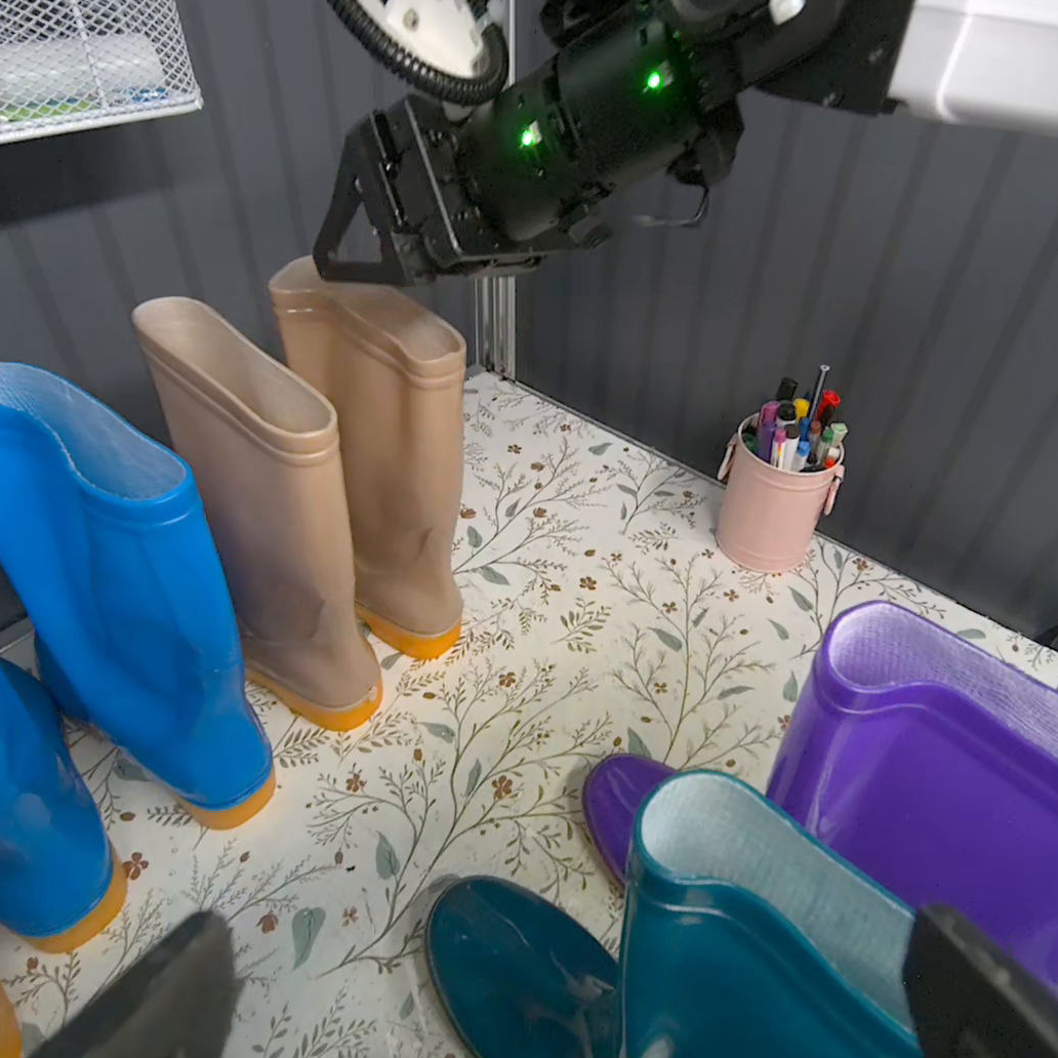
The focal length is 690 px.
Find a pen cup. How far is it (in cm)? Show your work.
Location: (773, 505)
Edge pixels: (727, 485), (822, 515)
Size in the image = √((822 − 727)² + (515 − 485)²) = 100 px
Actual size ≈ 9.0 cm
Depth = focal length × actual size ÷ size in the image = 690 × 9.0 ÷ 100 = 62.1 cm
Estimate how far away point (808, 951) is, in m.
0.179
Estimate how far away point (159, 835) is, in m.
0.463
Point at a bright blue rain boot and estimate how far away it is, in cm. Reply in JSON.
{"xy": [82, 496], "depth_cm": 29.8}
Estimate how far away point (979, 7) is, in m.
0.212
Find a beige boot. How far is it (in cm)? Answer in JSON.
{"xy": [253, 429], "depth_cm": 34.5}
